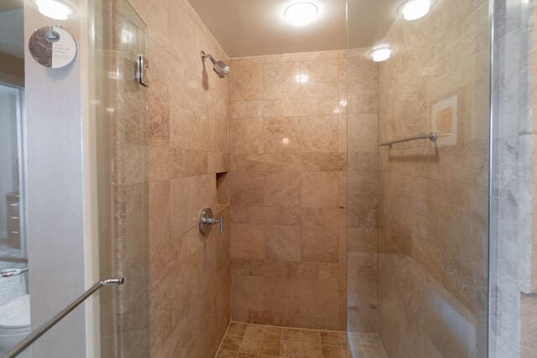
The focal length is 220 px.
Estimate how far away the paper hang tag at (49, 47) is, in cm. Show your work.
Edges: (28, 47), (76, 47)
Real size ≈ 13.0 cm
Size in pixels = 76 − 28 = 48 px
Distance from the camera = focal length × real size / size in pixels = 220 × 13.0 / 48 = 59.6 cm
